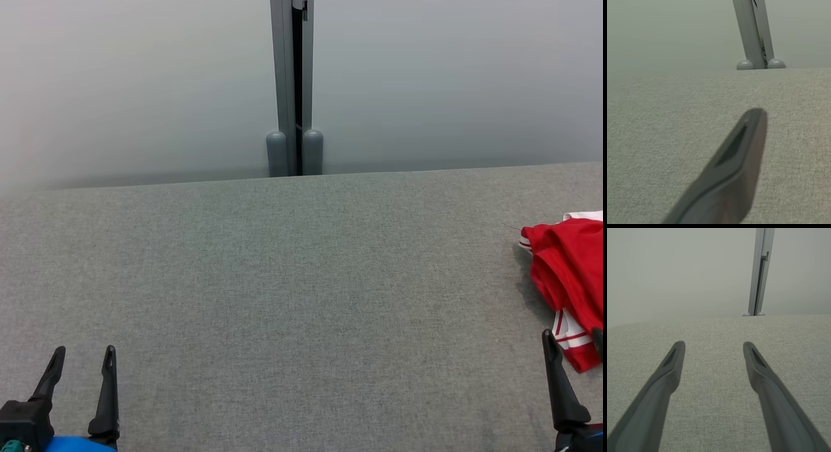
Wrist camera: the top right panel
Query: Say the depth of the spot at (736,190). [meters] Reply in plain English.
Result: The spot at (736,190) appears at a camera distance of 0.084 m.
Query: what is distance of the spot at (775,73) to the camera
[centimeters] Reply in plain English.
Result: The z-distance from the camera to the spot at (775,73) is 46.9 cm.
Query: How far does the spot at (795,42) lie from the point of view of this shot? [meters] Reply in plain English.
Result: The spot at (795,42) has a depth from the camera of 0.735 m.
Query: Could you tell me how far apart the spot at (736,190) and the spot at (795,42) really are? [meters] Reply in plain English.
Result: The spot at (736,190) and the spot at (795,42) sit about 0.689 m from each other.
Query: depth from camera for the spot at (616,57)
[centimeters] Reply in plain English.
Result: Looking through the camera, the spot at (616,57) is about 91.0 cm away.
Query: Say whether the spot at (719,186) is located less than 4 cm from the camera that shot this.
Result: nope
